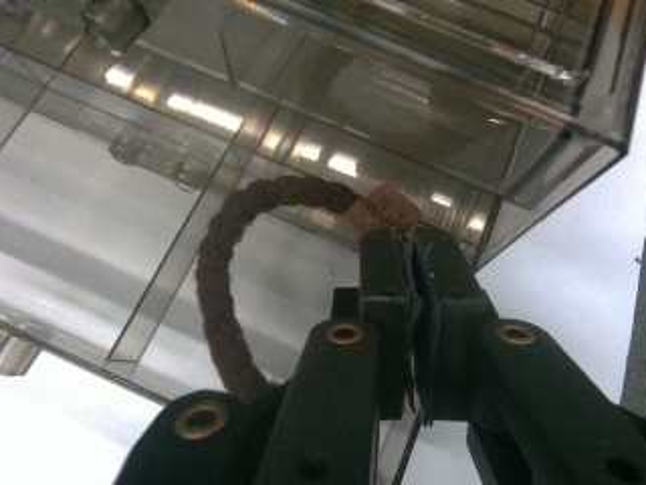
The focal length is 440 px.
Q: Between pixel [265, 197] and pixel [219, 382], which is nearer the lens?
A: pixel [265, 197]
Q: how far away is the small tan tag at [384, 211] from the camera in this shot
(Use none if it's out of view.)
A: 0.096 meters
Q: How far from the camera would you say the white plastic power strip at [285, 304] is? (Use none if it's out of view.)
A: none
